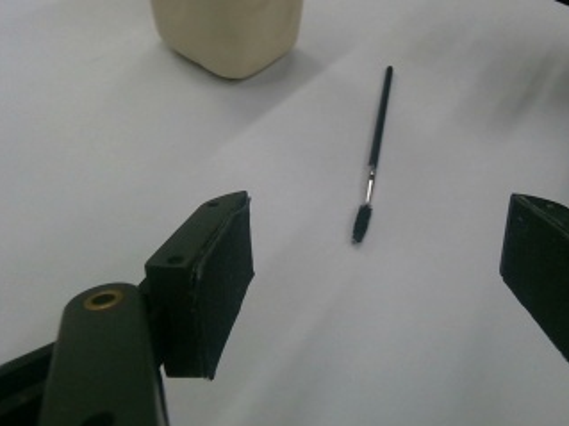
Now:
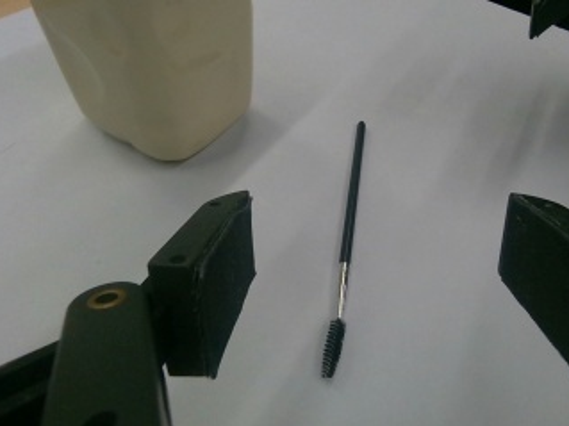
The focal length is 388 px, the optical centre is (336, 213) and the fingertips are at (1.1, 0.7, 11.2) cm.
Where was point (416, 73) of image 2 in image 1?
[439, 33]
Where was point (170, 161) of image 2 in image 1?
[231, 79]
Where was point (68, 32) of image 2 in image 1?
out of view
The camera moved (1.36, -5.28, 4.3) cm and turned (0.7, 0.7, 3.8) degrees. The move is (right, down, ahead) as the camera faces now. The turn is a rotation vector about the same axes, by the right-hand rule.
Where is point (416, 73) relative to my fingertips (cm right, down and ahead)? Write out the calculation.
Match in image 1: (439, 33)
Lens distortion: small
Corrected for the turn = (439, 33) rotated by (-0.7, -0.7, -3.8) degrees = (422, 33)
Disparity in y = 33 - 73 = -40 px
Pixels from centre = 33 - 213 = -180 px
Depth = (focal length * move down - pixels from centre * move ahead) / disparity = (388 * (-5.28) - (-180) * 4.3) / (-40) = (-2048.64 - (-774)) / (-40) = -1274.64 / (-40) = 31.9 cm
Right of the camera = (x - centre x) * depth / focal length = (416 - 336) * 31.9 / 388 = 6.6 cm
Down from the camera = (y - centre y) * depth / focal length = (73 - 213) * 31.9 / 388 = -11.5 cm
From the fingertips = (right, down, depth) - fingertips = (6.6, -11.5, 31.9) - (1.1, 0.7, 11.2) = (5.5, -12.2, 20.7) cm
Between the fingers? no
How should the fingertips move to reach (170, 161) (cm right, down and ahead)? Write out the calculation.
Match in image 1: (231, 79)
Lens distortion: small
Corrected for the turn = (231, 79) rotated by (-0.7, -0.7, -3.8) degrees = (218, 91)
Disparity in y = 91 - 161 = -70 px
Pixels from centre = 91 - 213 = -122 px
Depth = (focal length * move down - pixels from centre * move ahead) / disparity = (388 * (-5.28) - (-122) * 4.3) / (-70) = (-2048.64 - (-524.6)) / (-70) = -1524.04 / (-70) = 21.8 cm
Right of the camera = (x - centre x) * depth / focal length = (170 - 336) * 21.8 / 388 = -9.3 cm
Down from the camera = (y - centre y) * depth / focal length = (161 - 213) * 21.8 / 388 = -2.9 cm
From the fingertips = (right, down, depth) - fingertips = (-9.3, -2.9, 21.8) - (1.1, 0.7, 11.2) = (-10.4, -3.6, 10.6) cm
Between the fingers? no
